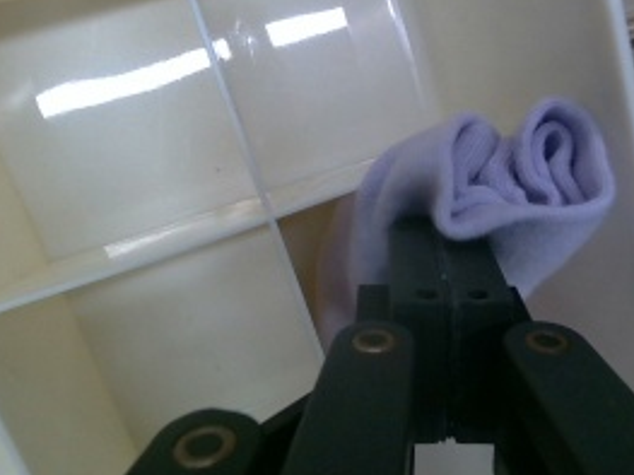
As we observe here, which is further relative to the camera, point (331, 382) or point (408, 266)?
point (408, 266)

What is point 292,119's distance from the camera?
0.470ft

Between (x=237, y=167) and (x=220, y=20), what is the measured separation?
3.8 centimetres

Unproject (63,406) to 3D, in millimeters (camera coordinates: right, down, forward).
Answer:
(-56, 37, 125)

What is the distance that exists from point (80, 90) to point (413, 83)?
8.6 centimetres

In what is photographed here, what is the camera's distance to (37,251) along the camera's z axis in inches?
5.42

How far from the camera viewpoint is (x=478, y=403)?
8.0 cm

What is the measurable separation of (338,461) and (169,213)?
0.339 ft

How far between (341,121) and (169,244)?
0.185ft

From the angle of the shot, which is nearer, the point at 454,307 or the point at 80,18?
the point at 454,307

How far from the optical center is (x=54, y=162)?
13.7 cm

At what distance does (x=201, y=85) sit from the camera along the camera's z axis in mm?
138

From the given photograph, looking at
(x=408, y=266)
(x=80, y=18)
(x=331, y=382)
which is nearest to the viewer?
(x=331, y=382)

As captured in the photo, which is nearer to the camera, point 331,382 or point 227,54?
point 331,382

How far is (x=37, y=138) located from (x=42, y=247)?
2.7 centimetres

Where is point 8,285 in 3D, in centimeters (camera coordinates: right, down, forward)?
(-6.4, 1.0, 11.9)

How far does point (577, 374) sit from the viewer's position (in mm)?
61

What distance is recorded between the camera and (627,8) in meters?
0.151

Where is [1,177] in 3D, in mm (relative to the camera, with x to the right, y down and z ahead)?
(-74, -14, 133)

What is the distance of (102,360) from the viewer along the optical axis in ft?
0.486

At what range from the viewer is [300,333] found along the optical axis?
0.153 m

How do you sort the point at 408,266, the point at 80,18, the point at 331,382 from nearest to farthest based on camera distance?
the point at 331,382, the point at 408,266, the point at 80,18

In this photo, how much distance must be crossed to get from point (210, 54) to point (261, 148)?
2.7cm
